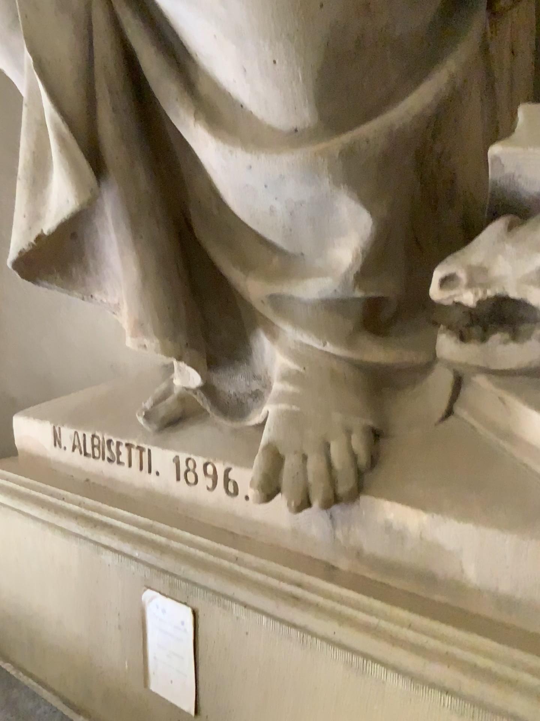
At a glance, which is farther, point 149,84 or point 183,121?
point 149,84

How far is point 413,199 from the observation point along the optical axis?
3.80 ft

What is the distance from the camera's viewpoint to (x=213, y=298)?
4.02 feet

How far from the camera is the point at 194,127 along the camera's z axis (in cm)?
95

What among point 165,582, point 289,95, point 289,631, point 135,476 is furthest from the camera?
point 135,476

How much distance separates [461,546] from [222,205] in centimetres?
70

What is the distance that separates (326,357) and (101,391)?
766 millimetres

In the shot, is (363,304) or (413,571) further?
(363,304)

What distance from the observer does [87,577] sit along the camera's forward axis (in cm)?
131

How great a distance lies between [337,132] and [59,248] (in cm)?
57

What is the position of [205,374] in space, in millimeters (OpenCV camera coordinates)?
(-128, 32, 1177)

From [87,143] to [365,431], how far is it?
69 centimetres

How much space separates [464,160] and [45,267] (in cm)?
85

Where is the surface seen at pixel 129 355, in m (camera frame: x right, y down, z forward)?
(-0.57, -0.01, 2.42)

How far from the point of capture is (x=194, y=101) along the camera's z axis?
973 millimetres

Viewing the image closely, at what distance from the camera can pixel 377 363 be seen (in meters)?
1.06

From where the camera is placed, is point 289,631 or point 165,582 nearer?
point 289,631

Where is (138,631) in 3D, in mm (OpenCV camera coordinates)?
(-266, 543, 1204)

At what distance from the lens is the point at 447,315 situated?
3.64 feet

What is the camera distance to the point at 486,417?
0.98 meters

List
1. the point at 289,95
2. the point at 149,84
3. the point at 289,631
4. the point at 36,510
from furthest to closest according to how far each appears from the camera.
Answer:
the point at 36,510
the point at 149,84
the point at 289,631
the point at 289,95

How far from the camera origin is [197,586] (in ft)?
3.55

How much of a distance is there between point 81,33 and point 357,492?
89cm
